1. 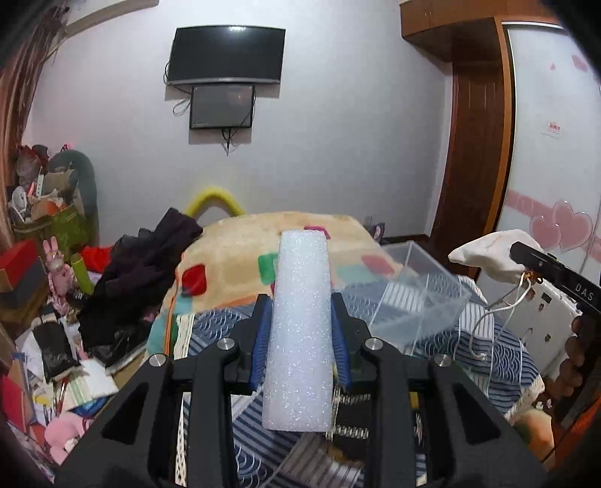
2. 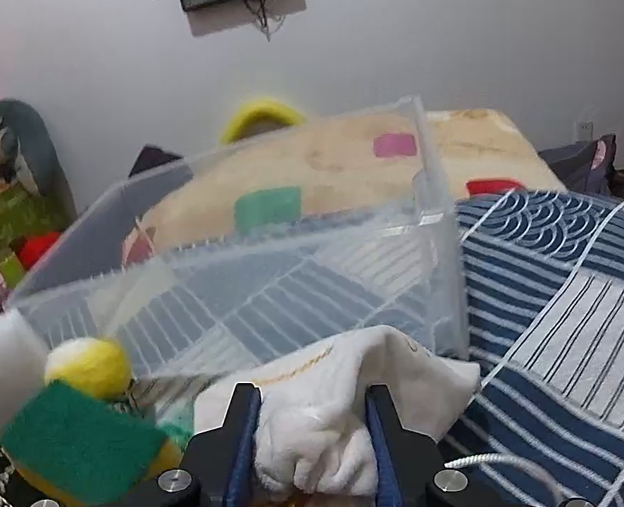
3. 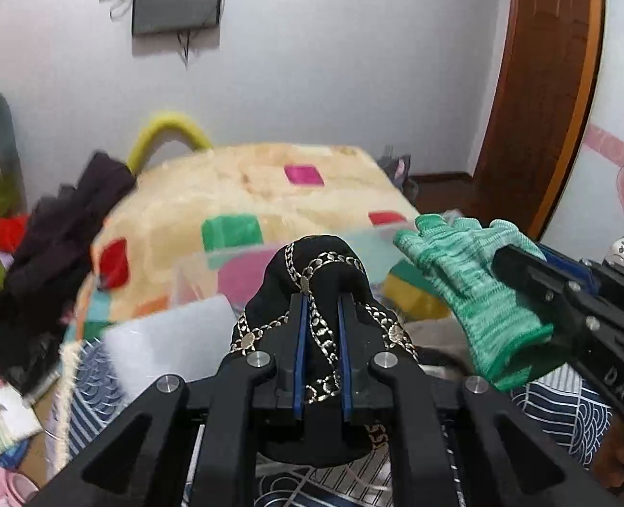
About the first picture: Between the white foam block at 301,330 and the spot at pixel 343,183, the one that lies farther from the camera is the spot at pixel 343,183.
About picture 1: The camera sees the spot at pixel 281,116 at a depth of 54.6 inches.
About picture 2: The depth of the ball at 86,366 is 7.4 inches.
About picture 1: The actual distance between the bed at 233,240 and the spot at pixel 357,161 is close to 54.3 inches.
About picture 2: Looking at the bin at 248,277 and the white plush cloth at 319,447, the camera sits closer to the white plush cloth.
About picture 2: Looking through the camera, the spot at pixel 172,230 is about 13.8 inches away.
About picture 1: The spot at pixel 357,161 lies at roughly 67.5 inches from the camera.
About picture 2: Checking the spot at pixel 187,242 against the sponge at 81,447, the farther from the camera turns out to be the spot at pixel 187,242.
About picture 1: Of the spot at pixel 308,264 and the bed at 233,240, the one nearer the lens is the spot at pixel 308,264.
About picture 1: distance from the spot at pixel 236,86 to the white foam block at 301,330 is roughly 59.0 inches
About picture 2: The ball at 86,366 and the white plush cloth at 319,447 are 5.8 inches apart.
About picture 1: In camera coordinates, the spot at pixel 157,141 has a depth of 46.2 inches.
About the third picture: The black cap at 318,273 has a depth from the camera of 4.8 inches.
